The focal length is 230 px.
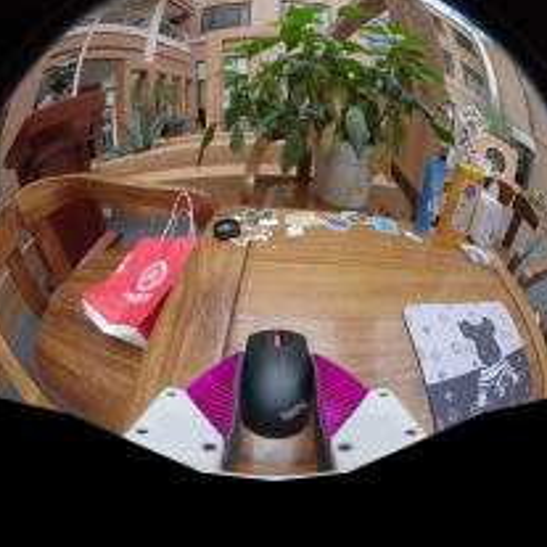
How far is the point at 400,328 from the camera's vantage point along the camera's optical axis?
229 millimetres

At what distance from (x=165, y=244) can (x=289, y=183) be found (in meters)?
0.806

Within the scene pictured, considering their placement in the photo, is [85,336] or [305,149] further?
[305,149]

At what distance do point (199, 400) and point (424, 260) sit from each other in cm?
38.7

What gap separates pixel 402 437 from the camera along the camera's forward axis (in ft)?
0.199

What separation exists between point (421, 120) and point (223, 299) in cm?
164.5

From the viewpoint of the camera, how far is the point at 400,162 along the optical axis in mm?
1300

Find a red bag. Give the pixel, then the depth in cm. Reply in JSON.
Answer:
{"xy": [146, 281], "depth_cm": 46.6}

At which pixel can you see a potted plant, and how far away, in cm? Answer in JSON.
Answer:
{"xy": [323, 96], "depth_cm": 59.7}

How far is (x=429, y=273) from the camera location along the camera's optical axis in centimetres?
30.7

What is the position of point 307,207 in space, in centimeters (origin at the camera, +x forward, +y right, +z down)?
(90.8, 13.9, -26.9)

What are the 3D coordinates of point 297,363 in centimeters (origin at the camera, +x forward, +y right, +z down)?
(13.8, 1.5, 5.6)

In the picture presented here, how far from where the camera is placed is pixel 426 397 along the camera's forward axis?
0.160 metres

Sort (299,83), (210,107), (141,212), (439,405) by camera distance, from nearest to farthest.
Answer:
(439,405)
(299,83)
(141,212)
(210,107)

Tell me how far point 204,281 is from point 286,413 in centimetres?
20.1

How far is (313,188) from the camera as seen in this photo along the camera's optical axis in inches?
42.44

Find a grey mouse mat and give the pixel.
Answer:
(479,355)

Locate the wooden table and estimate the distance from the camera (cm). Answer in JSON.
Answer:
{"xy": [350, 289], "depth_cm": 27.9}

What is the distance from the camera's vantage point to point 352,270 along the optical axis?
0.307 meters

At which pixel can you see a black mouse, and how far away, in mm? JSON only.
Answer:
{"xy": [276, 381], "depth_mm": 126}

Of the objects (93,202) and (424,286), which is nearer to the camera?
(424,286)

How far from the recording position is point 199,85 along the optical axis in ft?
15.103
